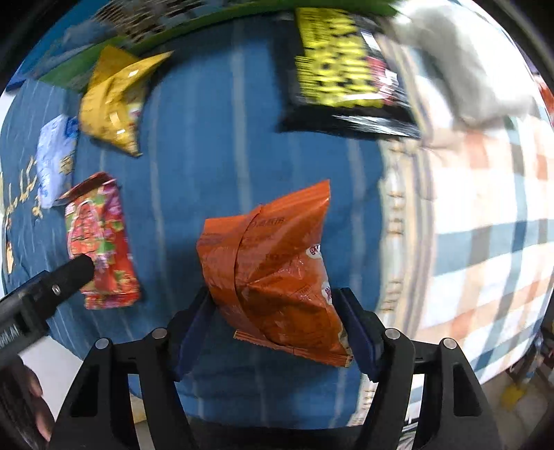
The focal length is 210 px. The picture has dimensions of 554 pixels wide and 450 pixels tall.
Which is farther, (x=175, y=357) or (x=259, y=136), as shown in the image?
(x=259, y=136)

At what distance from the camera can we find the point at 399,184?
92mm

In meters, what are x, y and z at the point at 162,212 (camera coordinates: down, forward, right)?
(-0.012, 0.102, -0.060)

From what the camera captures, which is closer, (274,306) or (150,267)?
(274,306)

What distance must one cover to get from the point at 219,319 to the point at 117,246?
0.075 m

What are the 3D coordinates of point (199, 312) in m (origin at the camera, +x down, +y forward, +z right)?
(0.033, 0.081, -0.032)

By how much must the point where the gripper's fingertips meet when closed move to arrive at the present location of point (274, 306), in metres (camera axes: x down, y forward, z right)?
(-0.008, -0.049, -0.002)

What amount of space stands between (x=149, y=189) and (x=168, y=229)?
0.083 feet

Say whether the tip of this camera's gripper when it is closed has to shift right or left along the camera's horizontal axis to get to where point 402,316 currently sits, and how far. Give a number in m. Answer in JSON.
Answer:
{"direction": "right", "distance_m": 0.073}

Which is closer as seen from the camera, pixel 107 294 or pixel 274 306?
pixel 274 306

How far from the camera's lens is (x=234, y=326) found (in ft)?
0.322

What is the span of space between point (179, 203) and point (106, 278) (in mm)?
75

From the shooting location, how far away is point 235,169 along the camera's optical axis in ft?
0.316

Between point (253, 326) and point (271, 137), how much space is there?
0.086m

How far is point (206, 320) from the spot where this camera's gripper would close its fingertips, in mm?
54

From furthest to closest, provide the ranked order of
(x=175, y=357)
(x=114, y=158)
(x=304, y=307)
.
(x=114, y=158)
(x=304, y=307)
(x=175, y=357)

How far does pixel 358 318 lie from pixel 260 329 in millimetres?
42

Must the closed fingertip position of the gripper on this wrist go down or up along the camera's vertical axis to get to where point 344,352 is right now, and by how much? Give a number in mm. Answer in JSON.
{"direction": "down", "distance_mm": 18}

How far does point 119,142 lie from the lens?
9.1cm

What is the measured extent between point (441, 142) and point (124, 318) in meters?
0.230

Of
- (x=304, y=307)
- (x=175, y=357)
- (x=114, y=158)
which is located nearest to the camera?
(x=175, y=357)

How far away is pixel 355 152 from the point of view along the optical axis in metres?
0.091

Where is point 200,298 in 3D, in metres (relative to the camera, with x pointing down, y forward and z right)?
(0.029, 0.089, -0.034)

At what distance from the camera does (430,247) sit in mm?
92

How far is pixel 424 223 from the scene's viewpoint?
9.2 centimetres

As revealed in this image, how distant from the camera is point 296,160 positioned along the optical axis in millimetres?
94

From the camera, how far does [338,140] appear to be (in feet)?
0.297
